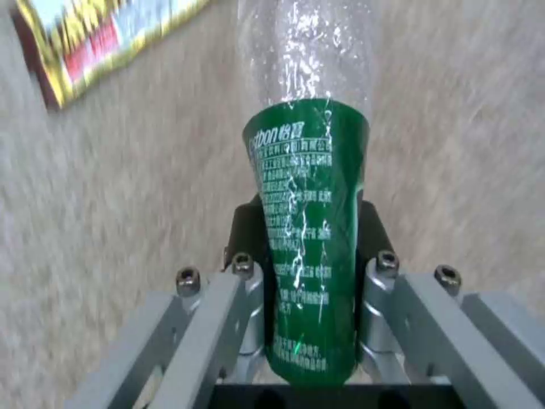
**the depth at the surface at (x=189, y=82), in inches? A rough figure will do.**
Around 6 inches.

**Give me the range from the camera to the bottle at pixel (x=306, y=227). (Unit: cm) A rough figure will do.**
Around 9 centimetres.

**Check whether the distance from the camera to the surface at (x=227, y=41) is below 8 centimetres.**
no

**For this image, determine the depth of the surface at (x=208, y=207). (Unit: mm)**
Depth: 161 millimetres.

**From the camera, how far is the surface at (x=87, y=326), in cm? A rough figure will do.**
Maybe 15 centimetres.

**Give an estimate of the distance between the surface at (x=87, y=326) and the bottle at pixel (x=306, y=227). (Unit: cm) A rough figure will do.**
~14 centimetres

